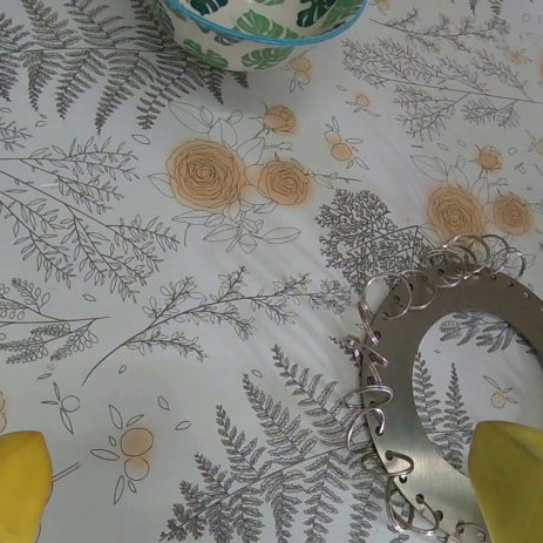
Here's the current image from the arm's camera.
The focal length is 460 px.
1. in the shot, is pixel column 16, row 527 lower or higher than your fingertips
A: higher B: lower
B: lower
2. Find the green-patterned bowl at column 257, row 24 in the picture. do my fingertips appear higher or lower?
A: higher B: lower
B: lower
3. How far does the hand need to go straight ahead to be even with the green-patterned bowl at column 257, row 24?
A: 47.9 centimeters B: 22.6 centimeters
B: 22.6 centimeters
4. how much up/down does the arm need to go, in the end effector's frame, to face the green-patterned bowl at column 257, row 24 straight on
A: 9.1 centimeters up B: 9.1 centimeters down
A: 9.1 centimeters up
